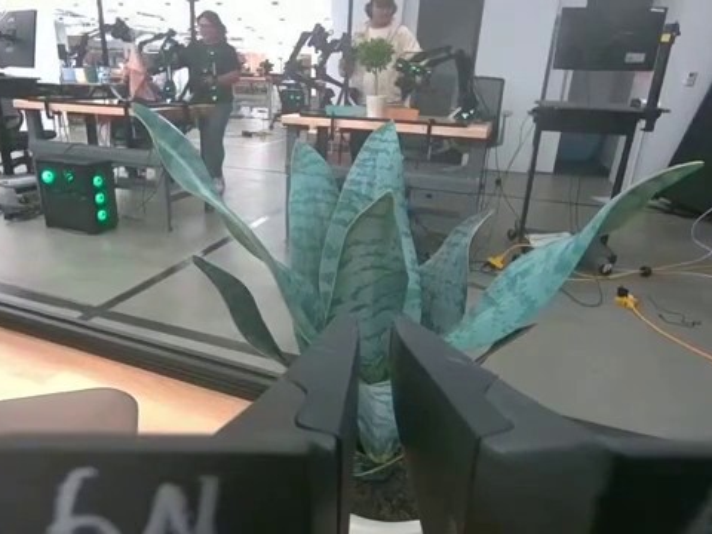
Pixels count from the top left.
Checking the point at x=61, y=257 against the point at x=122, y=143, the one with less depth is the point at x=61, y=257.
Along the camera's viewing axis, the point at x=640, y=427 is 6.0 feet out.
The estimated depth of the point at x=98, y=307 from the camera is 7.6 feet.
